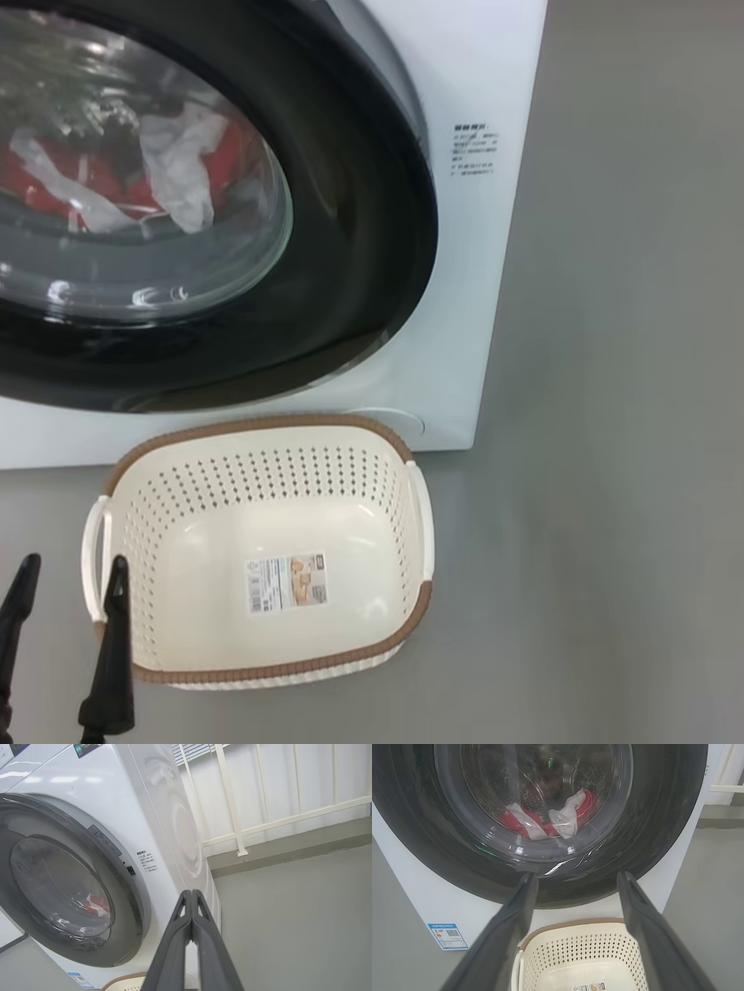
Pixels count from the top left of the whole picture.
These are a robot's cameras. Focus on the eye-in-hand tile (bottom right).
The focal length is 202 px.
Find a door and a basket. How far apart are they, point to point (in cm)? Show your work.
Door: pixel (664, 804), depth ≈ 30.6 cm
Basket: pixel (577, 958), depth ≈ 52.5 cm
Gap in the image plane ≈ 38.6 cm
Depth gap = 52.5 - 30.6 = 21.9 cm
Total distance = sqrt(gap in the image plane^2 + depth gap^2) = sqrt(38.6^2 + 21.9^2) = 44.4 cm
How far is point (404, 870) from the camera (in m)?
0.391
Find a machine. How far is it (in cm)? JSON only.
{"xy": [435, 899], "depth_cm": 44.0}
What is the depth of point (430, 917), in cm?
47.1
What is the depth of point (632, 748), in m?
0.293
